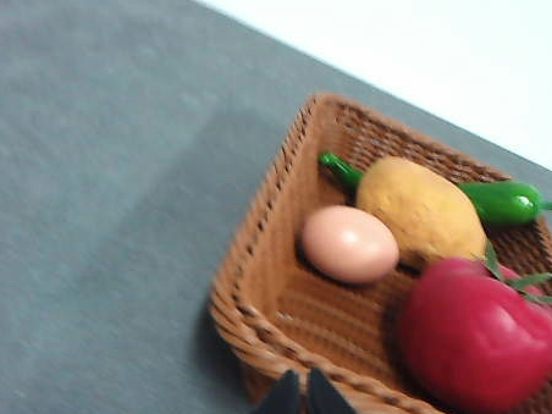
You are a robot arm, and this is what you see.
(1) Suppose the image is mirrored so that its left and right trade places. Is the tomato near (x=479, y=338) then on the left or right side?
Solution: left
(2) Sweeping upward from the bottom border of the picture, would the orange fruit near (x=421, y=208) be reached before the tomato near (x=479, y=338)?
Solution: no
(3) In a left-right mirrored copy of the photo, which side of the green pepper near (x=500, y=200) is the pale egg near (x=349, y=242) on, right or left?
Solution: right
(4) A laser rangefinder at the camera fires one pulse that strikes both the green pepper near (x=500, y=200) and the tomato near (x=479, y=338). Does the reflection off the green pepper near (x=500, y=200) come back earlier?
Solution: no
(5) If the photo were rotated 180 degrees, which side of the pale egg near (x=349, y=242) would the tomato near (x=479, y=338) be on, right or left?
Solution: left
(6) Would pulling the orange fruit near (x=421, y=208) to the left bring it closer to the centre of the photo?
Solution: yes
